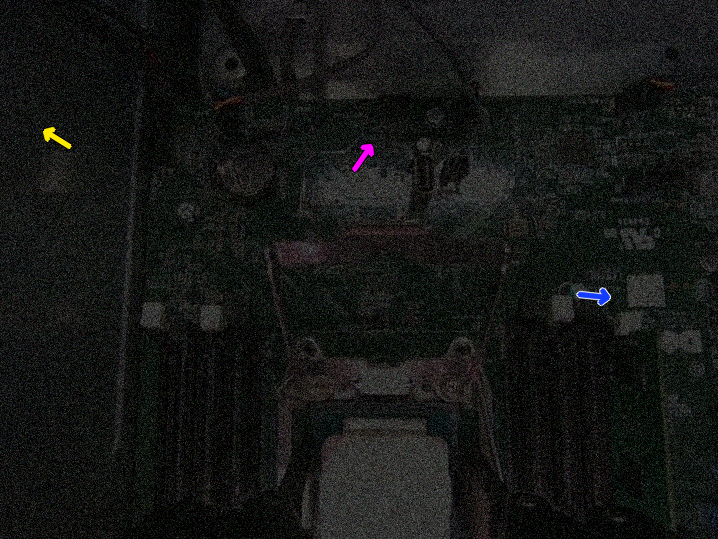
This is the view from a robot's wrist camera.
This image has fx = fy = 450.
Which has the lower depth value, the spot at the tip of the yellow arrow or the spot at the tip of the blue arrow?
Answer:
The spot at the tip of the yellow arrow
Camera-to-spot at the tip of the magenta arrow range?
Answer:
Roughly 0.170 m
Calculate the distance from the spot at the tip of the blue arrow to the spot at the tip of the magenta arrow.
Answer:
Roughly 0.103 m
